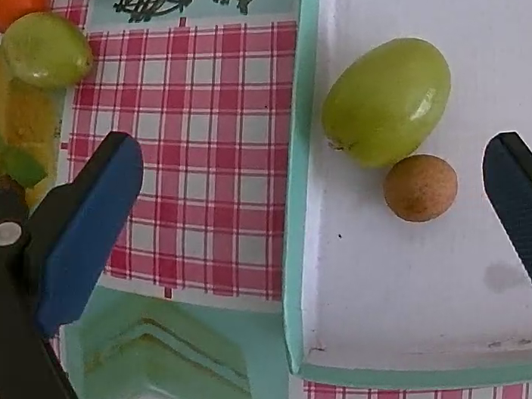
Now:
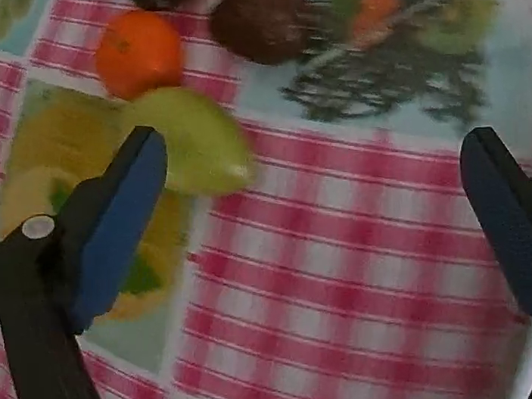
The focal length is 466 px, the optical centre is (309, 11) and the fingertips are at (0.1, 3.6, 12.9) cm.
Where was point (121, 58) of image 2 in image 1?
[0, 1]
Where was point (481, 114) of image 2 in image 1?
out of view
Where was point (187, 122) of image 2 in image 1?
[34, 30]
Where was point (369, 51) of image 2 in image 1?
out of view
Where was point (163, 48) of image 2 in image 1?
out of view
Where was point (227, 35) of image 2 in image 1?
out of view
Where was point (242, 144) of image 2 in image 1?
[83, 45]
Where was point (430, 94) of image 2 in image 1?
out of view
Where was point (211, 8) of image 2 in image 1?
out of view
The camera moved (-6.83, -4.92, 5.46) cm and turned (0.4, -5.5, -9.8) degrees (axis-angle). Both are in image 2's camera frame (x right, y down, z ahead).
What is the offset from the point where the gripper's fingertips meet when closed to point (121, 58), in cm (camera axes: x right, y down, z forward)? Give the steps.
Match in image 1: (0, 1)
Lens distortion: too large to triangulate
Depth by eye ≈ 17.3 cm
Right of the camera ≈ -7.5 cm
Down from the camera ≈ 1.9 cm
Offset = (right, down, depth) − fingertips = (-7.5, 1.9, 17.3) − (0.1, 3.6, 12.9) = (-7.6, -1.7, 4.4) cm
Between the fingers? no
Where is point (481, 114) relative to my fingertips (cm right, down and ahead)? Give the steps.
Match in image 1: out of view, so can't triangulate
Depth by eye ≈ 16.8 cm
Right of the camera ≈ 6.6 cm
Down from the camera ≈ 4.0 cm
Offset = (right, down, depth) − fingertips = (6.6, 4.0, 16.8) − (0.1, 3.6, 12.9) = (6.5, 0.4, 3.9) cm
Between the fingers? no
